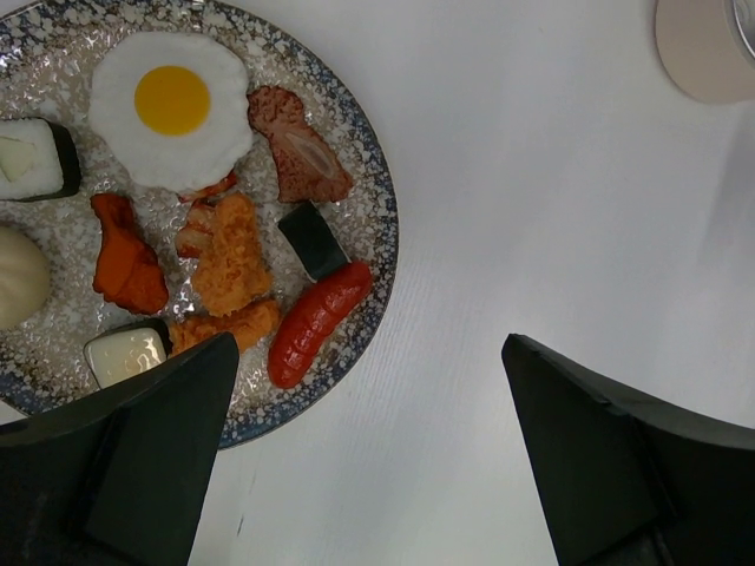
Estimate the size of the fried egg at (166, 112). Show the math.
Physical span ≈ 8.4 cm
Opposite edges: (89, 112), (247, 112)
Apparent span = 247 − 89 = 158 px
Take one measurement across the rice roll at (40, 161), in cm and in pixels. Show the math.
Physical span ≈ 4.2 cm
Opposite edges: (40, 118), (40, 199)
Apparent span = 199 − 118 = 81 px
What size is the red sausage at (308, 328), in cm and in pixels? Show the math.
Physical span ≈ 9.0 cm
Opposite edges: (270, 378), (359, 262)
Apparent span = √((359 − 270)² + (378 − 262)²) = 146 px
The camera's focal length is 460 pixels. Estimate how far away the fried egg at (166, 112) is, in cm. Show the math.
Distance from the camera = focal length × physical span / apparent span = 460 × 8.4 / 158 = 24.5 cm
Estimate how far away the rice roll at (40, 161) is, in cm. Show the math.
Distance from the camera = focal length × physical span / apparent span = 460 × 4.2 / 81 = 23.9 cm
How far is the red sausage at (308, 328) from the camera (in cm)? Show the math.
Distance from the camera = focal length × physical span / apparent span = 460 × 9.0 / 146 = 28.4 cm
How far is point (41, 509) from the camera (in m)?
0.063
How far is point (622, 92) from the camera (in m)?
0.323
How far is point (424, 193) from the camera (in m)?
0.310
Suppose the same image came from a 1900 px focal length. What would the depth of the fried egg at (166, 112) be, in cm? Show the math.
Distance from the camera = focal length × physical span / apparent span = 1900 × 8.4 / 158 = 101.0 cm
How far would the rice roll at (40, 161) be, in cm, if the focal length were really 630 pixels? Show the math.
Distance from the camera = focal length × physical span / apparent span = 630 × 4.2 / 81 = 32.7 cm
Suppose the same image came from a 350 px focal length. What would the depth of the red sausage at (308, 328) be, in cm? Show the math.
Distance from the camera = focal length × physical span / apparent span = 350 × 9.0 / 146 = 21.6 cm
